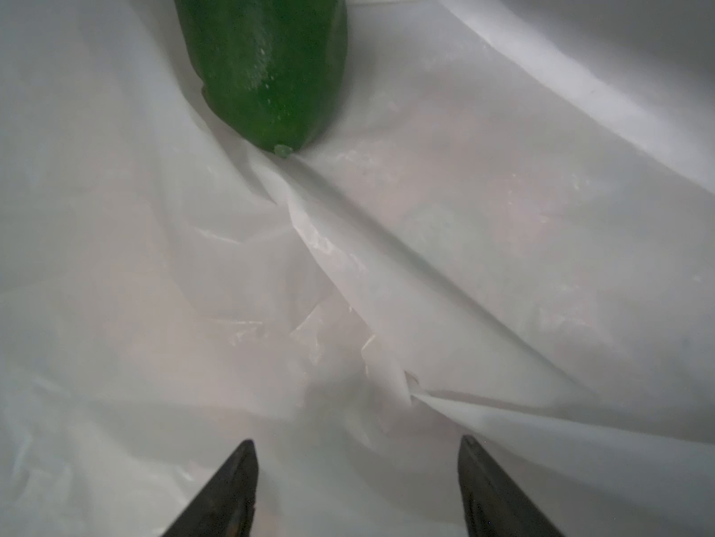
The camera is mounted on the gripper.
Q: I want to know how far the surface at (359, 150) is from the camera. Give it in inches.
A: 5.5 in
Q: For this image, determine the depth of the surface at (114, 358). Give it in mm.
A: 144 mm
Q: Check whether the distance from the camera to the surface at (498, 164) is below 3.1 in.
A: no
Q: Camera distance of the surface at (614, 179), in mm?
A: 123 mm
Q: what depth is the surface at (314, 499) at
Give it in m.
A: 0.122 m
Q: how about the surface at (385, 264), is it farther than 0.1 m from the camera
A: yes
